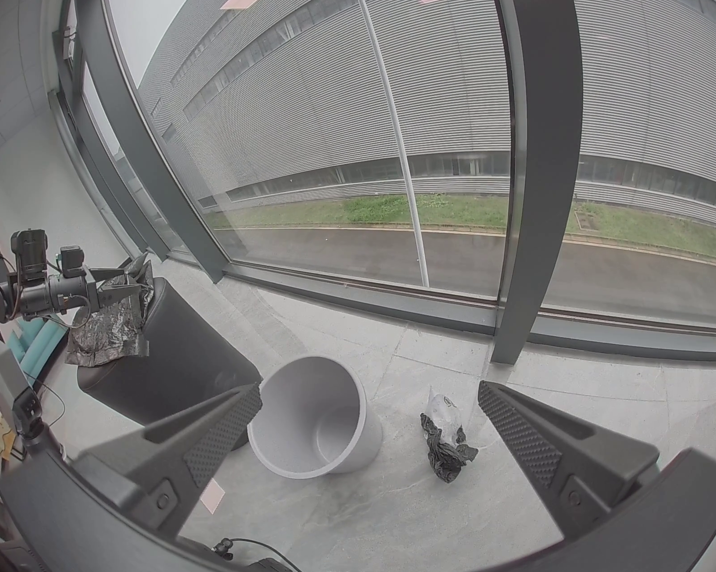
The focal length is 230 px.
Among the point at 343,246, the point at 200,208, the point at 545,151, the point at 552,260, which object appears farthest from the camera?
the point at 200,208

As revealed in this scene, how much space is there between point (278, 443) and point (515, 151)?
0.681 m

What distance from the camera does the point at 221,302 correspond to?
110.8cm

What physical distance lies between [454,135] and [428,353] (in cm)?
52.0

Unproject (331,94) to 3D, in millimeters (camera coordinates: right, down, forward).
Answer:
(-56, -385, 384)

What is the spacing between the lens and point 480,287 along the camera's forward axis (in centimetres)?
57.8

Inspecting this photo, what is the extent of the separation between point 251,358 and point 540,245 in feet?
2.903

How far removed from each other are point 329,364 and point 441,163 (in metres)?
0.446

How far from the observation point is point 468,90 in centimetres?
27.8

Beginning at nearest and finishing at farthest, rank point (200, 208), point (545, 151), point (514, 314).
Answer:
1. point (545, 151)
2. point (514, 314)
3. point (200, 208)

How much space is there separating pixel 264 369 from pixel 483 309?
2.308ft

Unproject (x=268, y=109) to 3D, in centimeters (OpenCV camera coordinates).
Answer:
(-22.5, -43.1, 46.4)

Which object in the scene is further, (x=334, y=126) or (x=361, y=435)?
(x=334, y=126)

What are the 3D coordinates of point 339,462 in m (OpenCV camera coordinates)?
(-0.028, 0.259, 0.298)

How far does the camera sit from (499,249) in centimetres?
47.1

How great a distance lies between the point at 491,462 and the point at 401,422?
0.730ft

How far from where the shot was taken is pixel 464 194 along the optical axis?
1.378 feet

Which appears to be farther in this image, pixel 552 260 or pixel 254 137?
pixel 254 137

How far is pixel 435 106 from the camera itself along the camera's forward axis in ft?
1.053

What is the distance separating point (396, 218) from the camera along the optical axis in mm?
552

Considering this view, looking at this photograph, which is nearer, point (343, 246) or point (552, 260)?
point (552, 260)

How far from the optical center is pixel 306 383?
0.490 meters

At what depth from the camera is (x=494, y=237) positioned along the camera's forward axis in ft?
1.494
